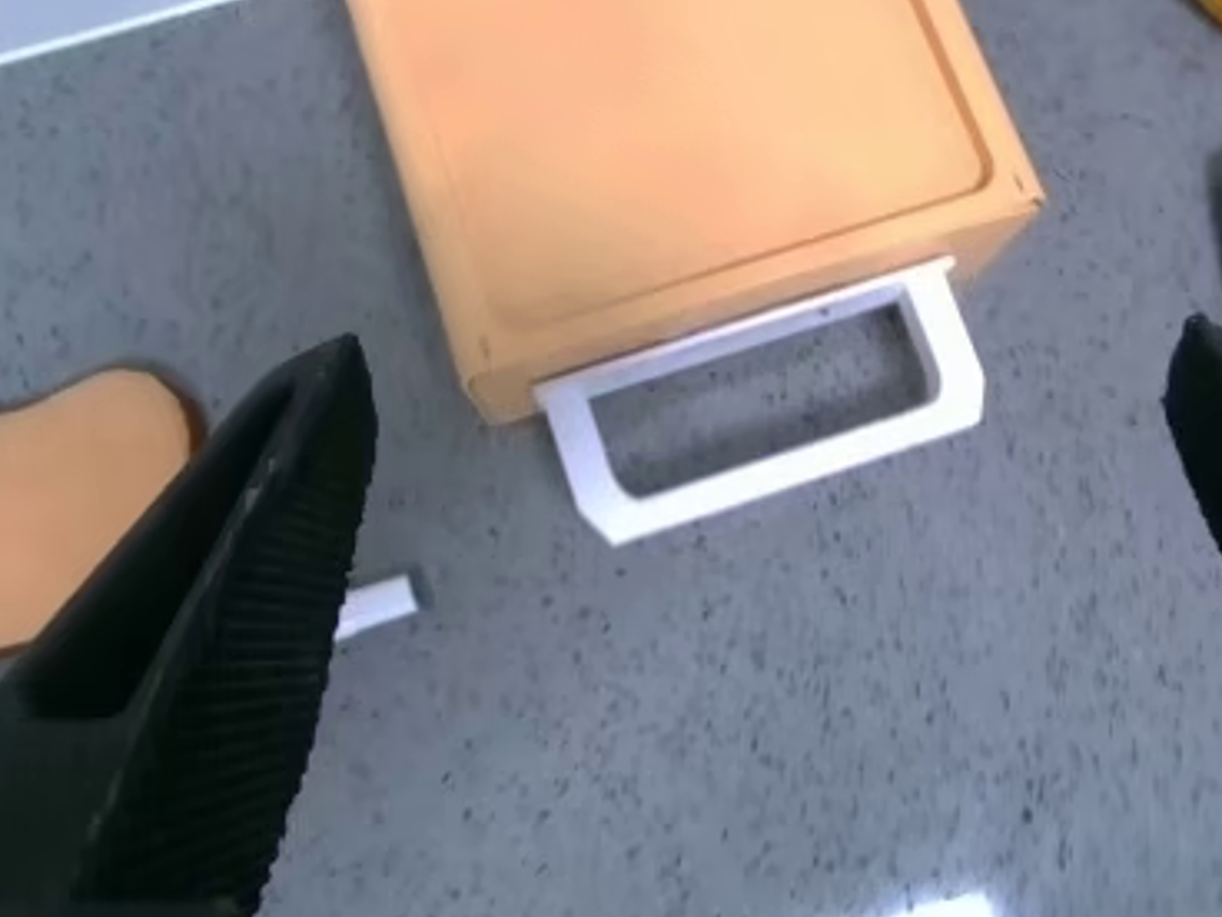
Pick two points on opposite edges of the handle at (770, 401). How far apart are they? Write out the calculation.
Actual span ≈ 14.4 cm
Opposite edges: (566, 468), (967, 338)
Span in the image = √((967 − 566)² + (468 − 338)²) = 422 px
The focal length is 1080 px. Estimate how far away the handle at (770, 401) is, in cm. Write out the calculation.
Depth = focal length × actual span ÷ span in the image = 1080 × 14.4 ÷ 422 = 36.9 cm
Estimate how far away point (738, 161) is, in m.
0.347
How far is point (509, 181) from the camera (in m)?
0.343
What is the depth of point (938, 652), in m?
0.388
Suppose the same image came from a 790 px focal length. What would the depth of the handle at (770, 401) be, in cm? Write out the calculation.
Depth = focal length × actual span ÷ span in the image = 790 × 14.4 ÷ 422 = 27.0 cm
